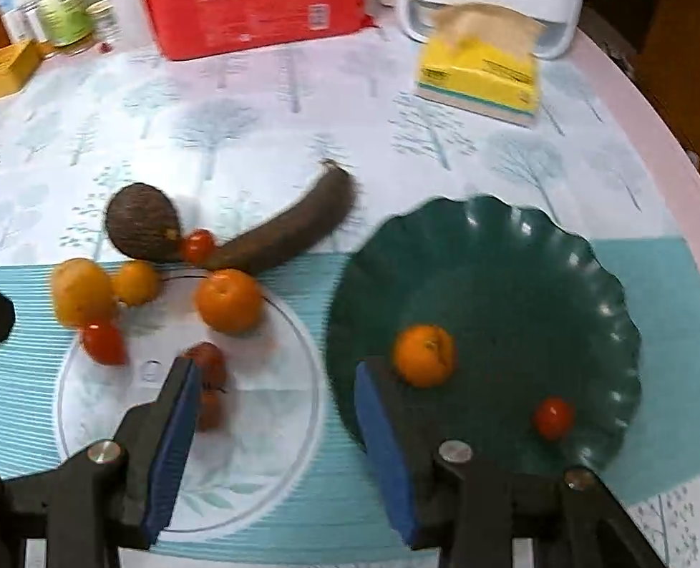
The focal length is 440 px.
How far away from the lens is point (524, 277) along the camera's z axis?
330 mm

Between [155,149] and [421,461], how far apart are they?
422 mm

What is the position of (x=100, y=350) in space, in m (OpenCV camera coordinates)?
(-0.172, 0.049, 0.268)

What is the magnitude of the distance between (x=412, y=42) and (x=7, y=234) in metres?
0.546

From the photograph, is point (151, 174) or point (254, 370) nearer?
point (254, 370)

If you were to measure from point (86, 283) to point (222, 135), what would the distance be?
21.7 cm

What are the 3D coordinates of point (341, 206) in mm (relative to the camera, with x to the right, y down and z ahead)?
(-6, -61, 342)

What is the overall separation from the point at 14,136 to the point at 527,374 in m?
0.626

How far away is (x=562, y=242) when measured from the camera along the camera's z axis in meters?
0.329

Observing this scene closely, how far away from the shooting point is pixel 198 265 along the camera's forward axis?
322mm

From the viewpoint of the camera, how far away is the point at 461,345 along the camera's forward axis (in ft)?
0.988

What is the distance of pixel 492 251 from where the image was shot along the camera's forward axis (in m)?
0.339

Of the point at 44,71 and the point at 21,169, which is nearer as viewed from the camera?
the point at 21,169

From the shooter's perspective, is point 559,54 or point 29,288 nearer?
point 29,288

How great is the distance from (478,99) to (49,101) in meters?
0.552

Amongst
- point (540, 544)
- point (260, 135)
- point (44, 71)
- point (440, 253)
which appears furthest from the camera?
point (44, 71)

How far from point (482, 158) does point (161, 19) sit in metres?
0.409

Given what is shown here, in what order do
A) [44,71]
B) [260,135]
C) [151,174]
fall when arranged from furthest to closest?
1. [44,71]
2. [260,135]
3. [151,174]

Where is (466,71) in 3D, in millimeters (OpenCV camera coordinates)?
(128, -215, 404)

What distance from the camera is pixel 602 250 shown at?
0.356 meters

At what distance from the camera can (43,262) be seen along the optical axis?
326 mm

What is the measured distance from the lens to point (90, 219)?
0.353 metres

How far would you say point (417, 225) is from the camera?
0.333 meters
